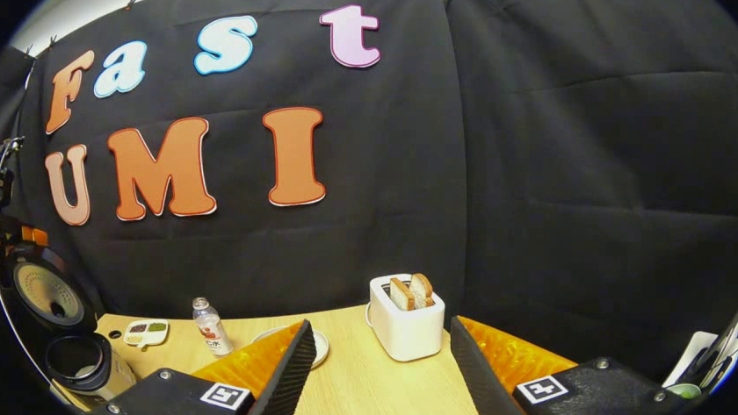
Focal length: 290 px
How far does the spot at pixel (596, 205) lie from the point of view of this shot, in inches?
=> 21.0in
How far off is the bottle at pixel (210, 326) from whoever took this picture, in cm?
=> 50.8cm
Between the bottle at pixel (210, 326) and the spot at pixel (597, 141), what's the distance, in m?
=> 1.060m
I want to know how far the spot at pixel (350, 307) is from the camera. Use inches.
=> 32.1in
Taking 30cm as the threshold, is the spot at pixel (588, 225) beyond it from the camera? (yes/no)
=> yes
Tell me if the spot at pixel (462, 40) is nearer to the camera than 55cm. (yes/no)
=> no
